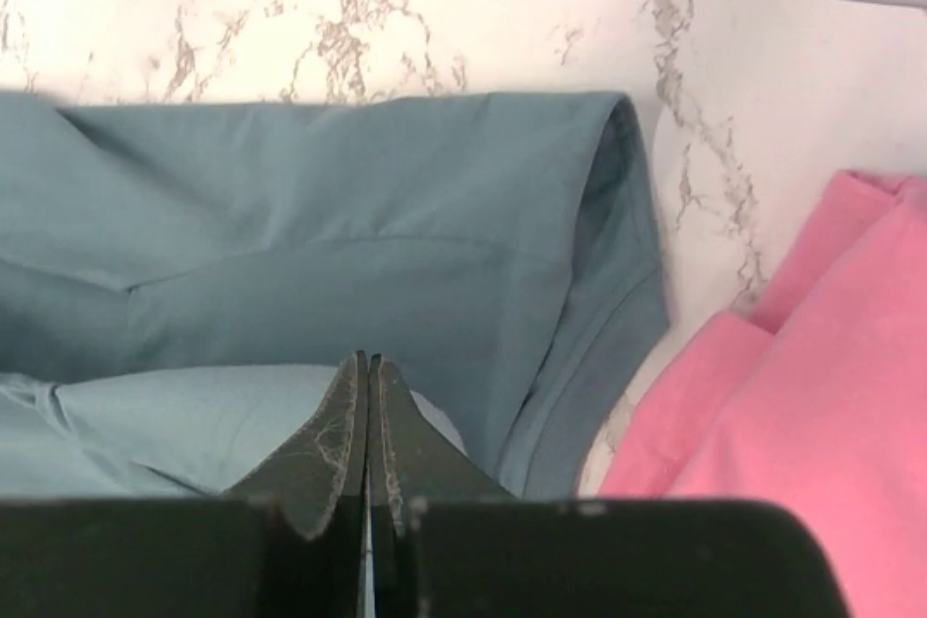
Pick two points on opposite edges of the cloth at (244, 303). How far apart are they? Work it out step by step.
Physical size: about 19.2 cm
Opposite edges: (240, 465), (250, 105)
Size in pixels = sqrt((250 - 240)^2 + (465 - 105)^2) = 360 px
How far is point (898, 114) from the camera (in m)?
0.268
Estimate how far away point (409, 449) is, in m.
0.093
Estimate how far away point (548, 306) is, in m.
0.306
